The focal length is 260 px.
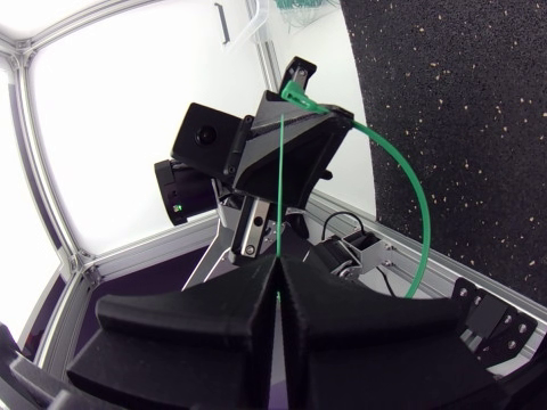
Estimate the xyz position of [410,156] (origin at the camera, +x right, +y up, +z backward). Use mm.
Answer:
(215, 74, -360)

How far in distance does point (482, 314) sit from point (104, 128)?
897 mm

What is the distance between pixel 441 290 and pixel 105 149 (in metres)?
0.846

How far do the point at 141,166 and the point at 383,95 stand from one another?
631 mm

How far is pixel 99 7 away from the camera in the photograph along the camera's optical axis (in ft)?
1.407

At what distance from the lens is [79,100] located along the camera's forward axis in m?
0.530

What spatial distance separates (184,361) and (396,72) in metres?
0.406

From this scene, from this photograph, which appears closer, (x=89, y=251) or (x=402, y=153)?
(x=402, y=153)

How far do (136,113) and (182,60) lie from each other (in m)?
0.196

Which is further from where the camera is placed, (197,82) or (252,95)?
(252,95)

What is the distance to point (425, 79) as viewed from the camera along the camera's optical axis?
27.4cm

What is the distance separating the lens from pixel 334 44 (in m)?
0.428

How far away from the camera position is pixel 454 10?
0.180 meters

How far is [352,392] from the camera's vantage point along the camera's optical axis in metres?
0.032

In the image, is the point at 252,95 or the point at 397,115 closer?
the point at 397,115

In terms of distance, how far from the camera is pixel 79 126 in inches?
21.78

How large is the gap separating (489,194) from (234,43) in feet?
1.683

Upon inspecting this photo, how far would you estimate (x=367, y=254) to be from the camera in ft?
1.498

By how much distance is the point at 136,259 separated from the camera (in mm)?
696

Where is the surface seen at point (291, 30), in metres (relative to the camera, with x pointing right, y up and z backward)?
(0.040, 0.419, -0.519)

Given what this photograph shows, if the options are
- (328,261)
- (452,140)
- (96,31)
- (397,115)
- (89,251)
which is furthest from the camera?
(89,251)

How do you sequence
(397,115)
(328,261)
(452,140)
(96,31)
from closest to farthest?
1. (452,140)
2. (397,115)
3. (328,261)
4. (96,31)

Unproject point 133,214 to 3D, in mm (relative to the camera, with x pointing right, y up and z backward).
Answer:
(-414, -33, -691)
